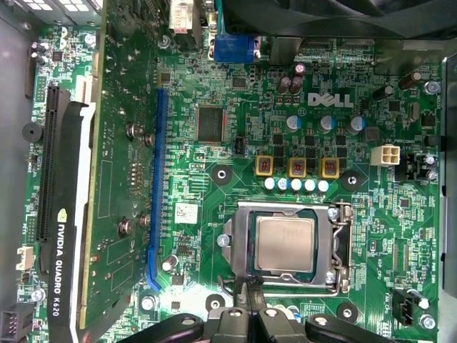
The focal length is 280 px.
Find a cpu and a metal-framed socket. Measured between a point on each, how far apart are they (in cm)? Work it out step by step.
Cpu: pixel (285, 244), depth: about 15.7 cm
Metal-framed socket: pixel (343, 246), depth: about 15.9 cm
Offset across the image: about 3.3 cm
Depth offset = 15.9 - 15.7 = 0.2 cm
Distance = sqrt(offset across the image^2 + depth offset^2) = sqrt(3.3^2 + 0.2^2) = 3.3 cm
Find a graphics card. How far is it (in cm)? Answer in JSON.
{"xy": [61, 215], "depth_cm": 9.7}
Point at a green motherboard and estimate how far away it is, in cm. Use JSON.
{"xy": [215, 93], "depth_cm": 16.8}
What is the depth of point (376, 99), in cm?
16.2
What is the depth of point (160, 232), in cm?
16.4
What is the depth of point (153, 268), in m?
0.15
